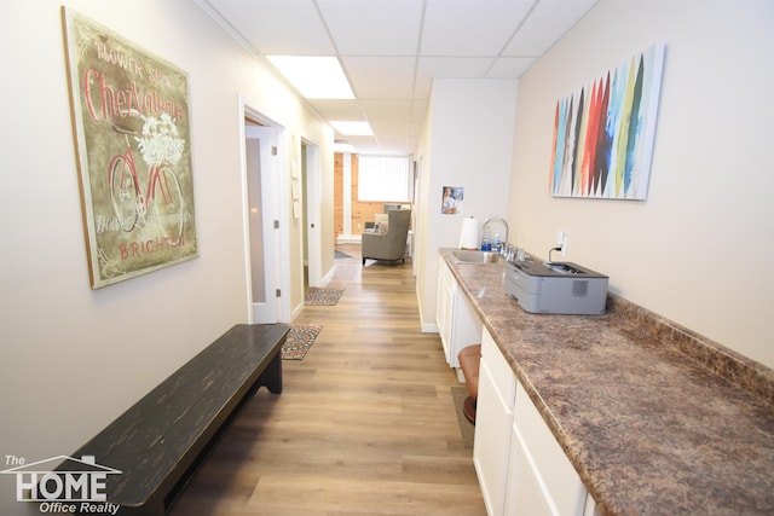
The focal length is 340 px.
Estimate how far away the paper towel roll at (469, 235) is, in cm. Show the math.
Edge pixels: (471, 216), (468, 249)
Actual size ≈ 30.7 cm
Apparent size = √((471 - 468)² + (249 - 216)²) = 33 px
Depth = focal length × actual size / apparent size = 340 × 30.7 / 33 = 316.3 cm
